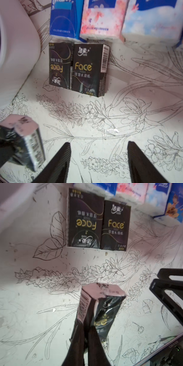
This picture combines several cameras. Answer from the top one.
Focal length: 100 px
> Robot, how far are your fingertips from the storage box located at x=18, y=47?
It's 6.9 in.
